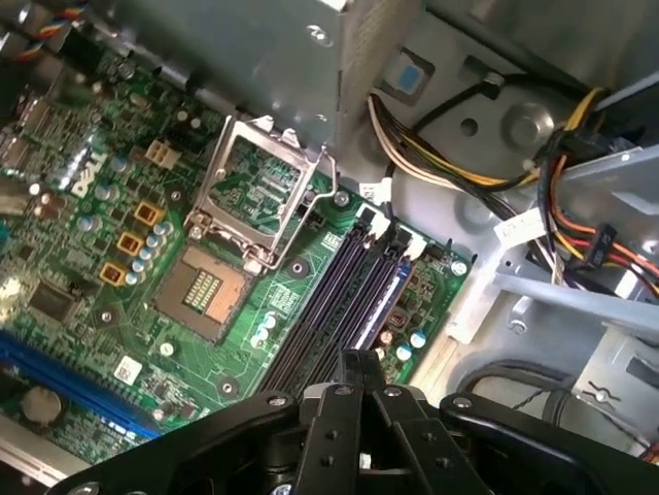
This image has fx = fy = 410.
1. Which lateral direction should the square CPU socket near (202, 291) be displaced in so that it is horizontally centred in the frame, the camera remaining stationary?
right
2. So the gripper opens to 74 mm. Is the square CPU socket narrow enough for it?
Yes.
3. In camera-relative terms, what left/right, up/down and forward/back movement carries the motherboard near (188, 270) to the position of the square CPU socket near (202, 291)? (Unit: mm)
7 right / 11 down / 2 forward
